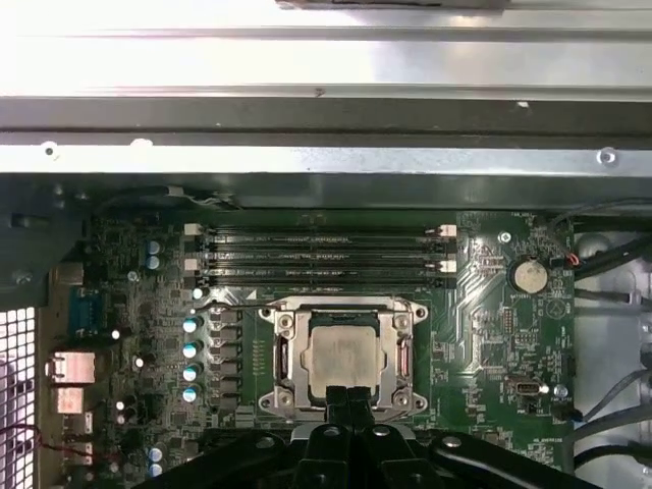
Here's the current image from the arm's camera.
[request] How far is the coin battery at pixel (529, 273) from me, looking through this camera? Answer in a sentence.
[reply] The camera depth at the coin battery at pixel (529, 273) is 24.2cm.
[request] Compared with the spot at pixel (25, 194), is the spot at pixel (521, 336) farther from the camera?
[reply] Yes.
[request] How far does the cpu cover at pixel (402, 326) sit from the coin battery at pixel (529, 273)? Answer in a sentence.
[reply] In the real scene, the coin battery at pixel (529, 273) and the cpu cover at pixel (402, 326) are separated by 8.3cm, point to point.
[request] What's the distance from my viewpoint to the thin metal lever at pixel (250, 306)? Answer in a sentence.
[reply] The thin metal lever at pixel (250, 306) is at a depth of 24.5cm.
[request] How much distance separates the camera from the cpu cover at pixel (402, 326)? Answer in a sentence.
[reply] The cpu cover at pixel (402, 326) is at a depth of 24.1cm.
[request] please estimate depth for the spot at pixel (249, 90)
Answer in a sentence.
[reply] The distance between the lens and the spot at pixel (249, 90) is 27.8cm.
